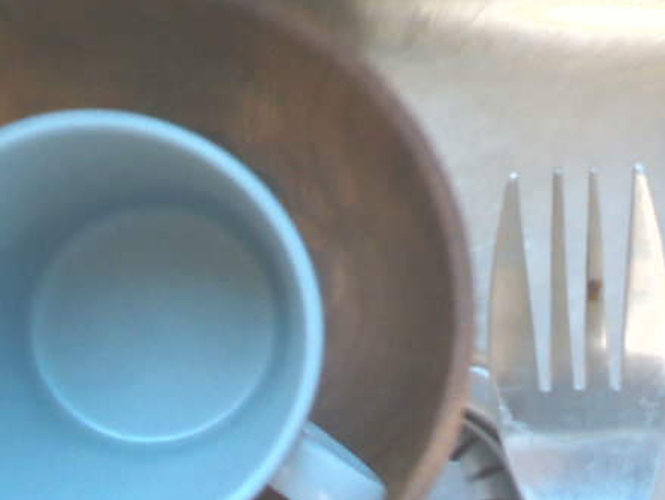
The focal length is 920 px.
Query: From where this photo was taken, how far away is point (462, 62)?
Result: About 12.0 in.
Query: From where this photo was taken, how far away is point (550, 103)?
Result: About 11.8 in.
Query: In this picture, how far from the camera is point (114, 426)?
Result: About 9.6 in.
